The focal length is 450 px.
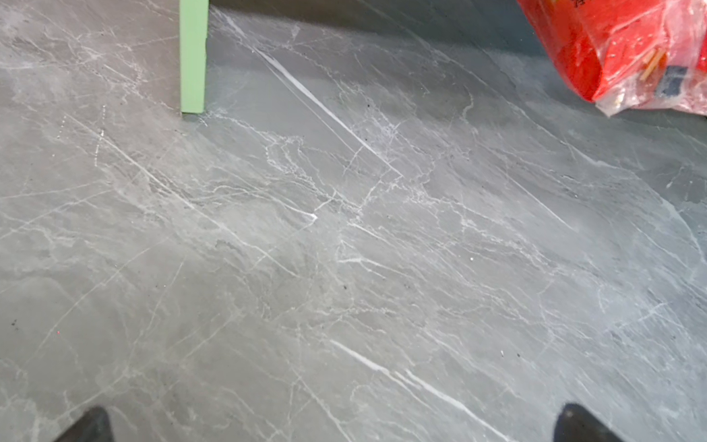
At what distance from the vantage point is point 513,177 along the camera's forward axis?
13.03 inches

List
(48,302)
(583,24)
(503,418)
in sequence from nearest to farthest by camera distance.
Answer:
(583,24)
(48,302)
(503,418)

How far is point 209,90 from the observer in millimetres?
283

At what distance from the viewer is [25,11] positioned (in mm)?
266

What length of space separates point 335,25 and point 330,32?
1.1 cm

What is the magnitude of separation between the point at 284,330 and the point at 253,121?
12.5cm

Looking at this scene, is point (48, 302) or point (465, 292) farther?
point (465, 292)

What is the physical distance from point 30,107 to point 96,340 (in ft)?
0.432

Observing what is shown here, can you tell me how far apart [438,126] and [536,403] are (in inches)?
7.00

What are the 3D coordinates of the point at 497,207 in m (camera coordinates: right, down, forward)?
(0.096, -0.010, 0.311)

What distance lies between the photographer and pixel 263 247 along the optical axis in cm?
24.5

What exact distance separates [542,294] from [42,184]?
0.940ft

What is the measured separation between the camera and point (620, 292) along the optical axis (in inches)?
12.15

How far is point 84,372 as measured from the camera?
193 millimetres

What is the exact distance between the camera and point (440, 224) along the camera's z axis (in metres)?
0.289

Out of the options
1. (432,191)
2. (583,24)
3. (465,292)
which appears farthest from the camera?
(432,191)

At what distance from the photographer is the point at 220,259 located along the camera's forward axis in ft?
0.769

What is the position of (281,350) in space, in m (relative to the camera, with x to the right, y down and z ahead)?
(-0.035, 0.057, 0.224)

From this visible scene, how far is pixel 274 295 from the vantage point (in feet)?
0.770

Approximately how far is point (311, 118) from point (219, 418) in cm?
17.5

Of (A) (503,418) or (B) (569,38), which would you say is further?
(A) (503,418)

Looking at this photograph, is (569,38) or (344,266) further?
(344,266)

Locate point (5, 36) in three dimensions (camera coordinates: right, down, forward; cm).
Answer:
(-20.8, -10.4, 25.4)
